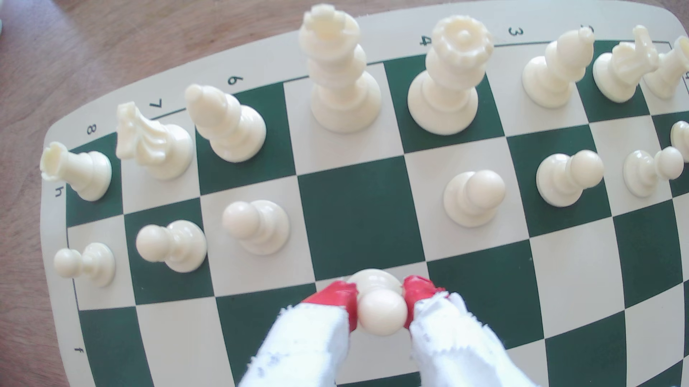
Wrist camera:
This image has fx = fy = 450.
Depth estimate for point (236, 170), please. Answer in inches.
About 6.0 in from the camera.
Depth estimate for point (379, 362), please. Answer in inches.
About 5.5 in from the camera.
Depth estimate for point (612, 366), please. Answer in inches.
About 5.2 in from the camera.
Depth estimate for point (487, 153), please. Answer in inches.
About 5.8 in from the camera.
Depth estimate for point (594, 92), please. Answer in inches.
About 5.9 in from the camera.
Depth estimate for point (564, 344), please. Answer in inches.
About 5.4 in from the camera.
